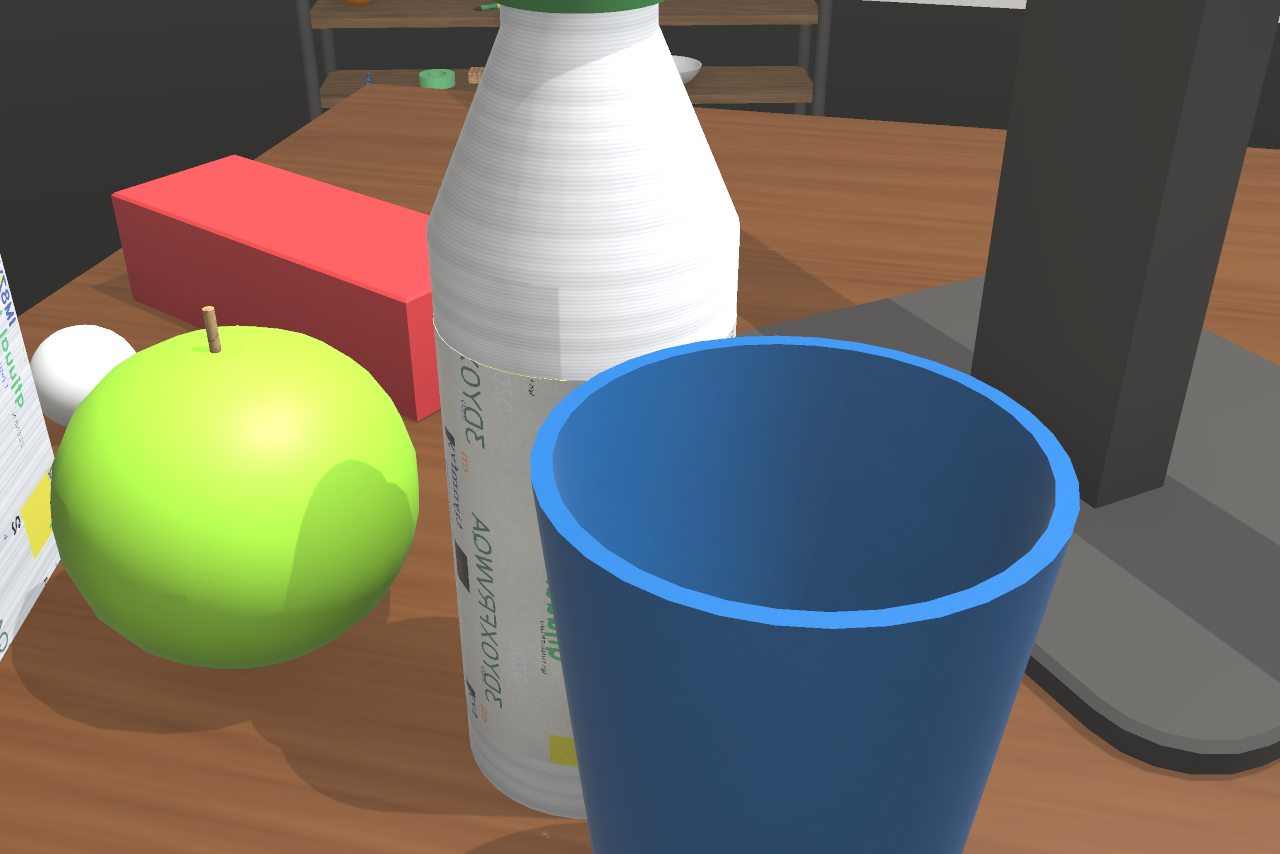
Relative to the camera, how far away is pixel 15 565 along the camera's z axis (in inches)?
12.50

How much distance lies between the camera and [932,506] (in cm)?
20.6

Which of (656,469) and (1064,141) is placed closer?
(656,469)

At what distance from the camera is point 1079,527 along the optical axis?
0.34 meters

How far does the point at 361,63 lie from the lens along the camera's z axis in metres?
3.90

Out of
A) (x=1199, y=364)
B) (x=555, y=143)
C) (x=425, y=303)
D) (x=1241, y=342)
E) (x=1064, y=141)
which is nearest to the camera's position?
(x=555, y=143)

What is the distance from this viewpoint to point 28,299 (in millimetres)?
2448

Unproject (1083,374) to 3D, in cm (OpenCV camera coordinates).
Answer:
(11.7, -1.4, 34.2)

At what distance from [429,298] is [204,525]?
145mm

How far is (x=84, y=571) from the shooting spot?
0.903ft

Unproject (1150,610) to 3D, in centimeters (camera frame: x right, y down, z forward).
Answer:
(12.3, 4.4, 31.2)

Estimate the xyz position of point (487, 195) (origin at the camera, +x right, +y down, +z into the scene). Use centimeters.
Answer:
(-2.5, -3.8, 21.0)

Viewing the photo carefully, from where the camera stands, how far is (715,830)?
0.17 meters

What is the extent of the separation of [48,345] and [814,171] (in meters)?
0.36

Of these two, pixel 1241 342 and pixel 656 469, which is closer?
pixel 656 469

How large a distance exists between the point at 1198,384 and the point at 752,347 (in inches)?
10.18

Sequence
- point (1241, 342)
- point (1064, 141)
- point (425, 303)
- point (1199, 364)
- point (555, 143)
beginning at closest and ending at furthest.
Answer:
point (555, 143) < point (1064, 141) < point (425, 303) < point (1199, 364) < point (1241, 342)

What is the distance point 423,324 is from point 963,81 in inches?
143.02

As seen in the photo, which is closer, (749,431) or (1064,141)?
(749,431)

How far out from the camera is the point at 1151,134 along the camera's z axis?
304mm

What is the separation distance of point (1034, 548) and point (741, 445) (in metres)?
0.06

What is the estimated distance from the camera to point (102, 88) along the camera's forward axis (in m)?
3.66

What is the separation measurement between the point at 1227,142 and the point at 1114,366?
0.06 meters
